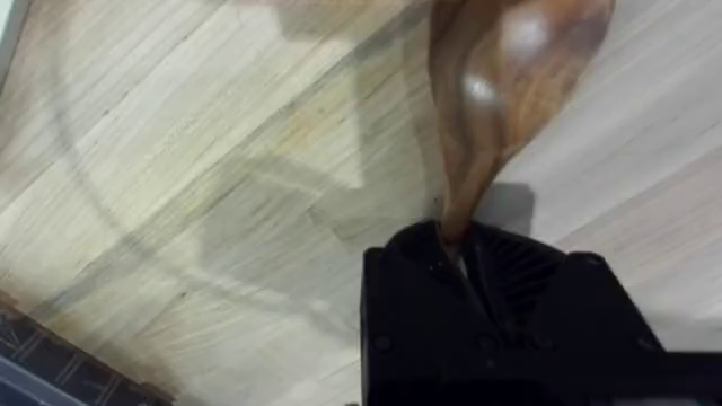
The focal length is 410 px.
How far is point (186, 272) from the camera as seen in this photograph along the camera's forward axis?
0.220 m

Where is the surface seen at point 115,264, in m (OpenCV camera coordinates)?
(-0.128, 0.030, 0.218)

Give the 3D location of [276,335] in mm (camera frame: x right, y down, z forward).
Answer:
(-47, 74, 237)

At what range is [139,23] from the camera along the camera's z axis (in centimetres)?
17.2

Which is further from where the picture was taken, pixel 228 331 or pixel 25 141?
pixel 228 331

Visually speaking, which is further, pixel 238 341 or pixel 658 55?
pixel 238 341

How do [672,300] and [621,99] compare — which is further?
[672,300]

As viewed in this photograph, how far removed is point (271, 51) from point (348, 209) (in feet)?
0.265

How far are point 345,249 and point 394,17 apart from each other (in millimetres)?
112

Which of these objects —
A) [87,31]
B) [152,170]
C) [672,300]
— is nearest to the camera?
[87,31]

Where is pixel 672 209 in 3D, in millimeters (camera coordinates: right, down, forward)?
(159, 1, 207)

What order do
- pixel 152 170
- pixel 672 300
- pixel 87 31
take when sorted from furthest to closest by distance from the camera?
pixel 672 300, pixel 152 170, pixel 87 31

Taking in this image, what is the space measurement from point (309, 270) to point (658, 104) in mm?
184

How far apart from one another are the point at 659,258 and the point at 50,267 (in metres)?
0.324

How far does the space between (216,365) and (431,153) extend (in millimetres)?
177

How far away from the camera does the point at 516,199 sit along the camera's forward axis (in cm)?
20.4

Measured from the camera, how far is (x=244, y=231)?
0.691 feet

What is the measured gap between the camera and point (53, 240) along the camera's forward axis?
0.213 meters

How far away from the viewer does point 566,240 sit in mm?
214

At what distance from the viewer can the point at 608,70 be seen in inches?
7.11

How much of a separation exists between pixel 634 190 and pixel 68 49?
0.269 m

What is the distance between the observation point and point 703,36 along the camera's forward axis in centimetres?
17.5

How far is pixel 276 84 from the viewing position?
18.2 centimetres
